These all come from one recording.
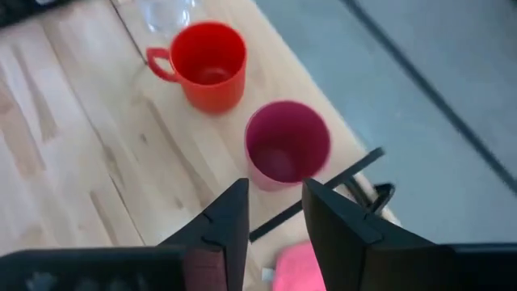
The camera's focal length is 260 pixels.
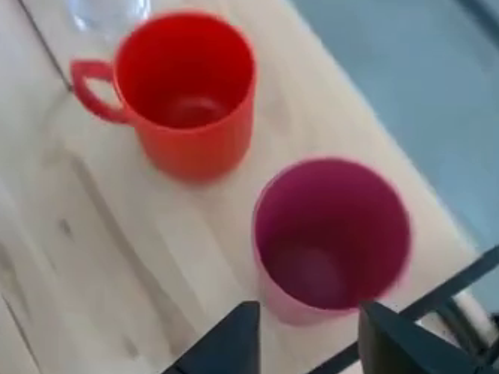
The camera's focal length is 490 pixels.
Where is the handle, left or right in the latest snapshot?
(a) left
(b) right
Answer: a
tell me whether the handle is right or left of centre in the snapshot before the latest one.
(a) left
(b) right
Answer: a
